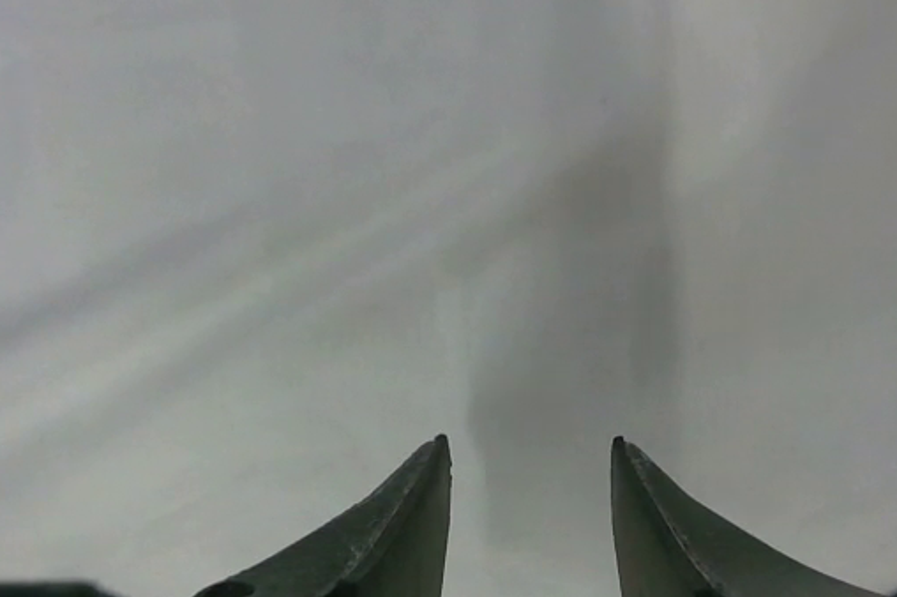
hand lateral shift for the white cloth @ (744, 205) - Right 1.9in
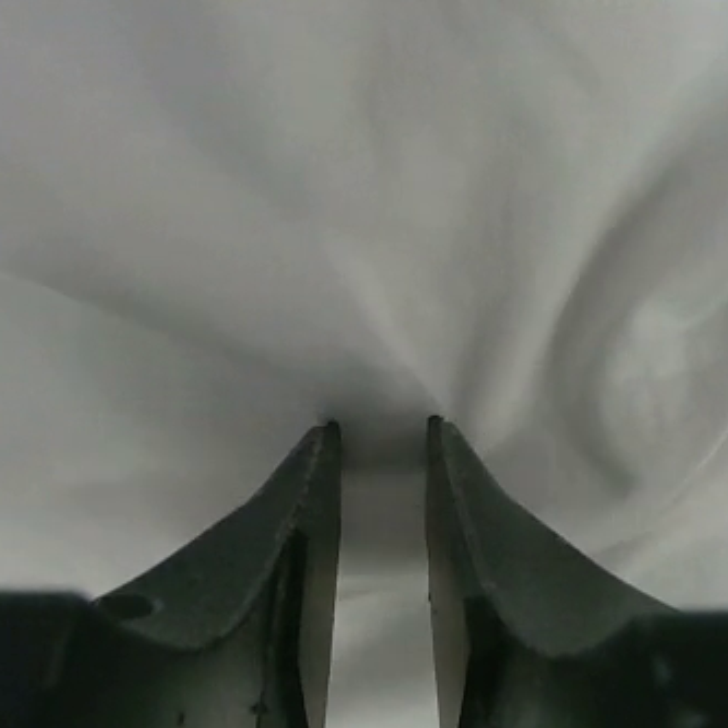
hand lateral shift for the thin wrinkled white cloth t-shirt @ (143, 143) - Left 1.4in
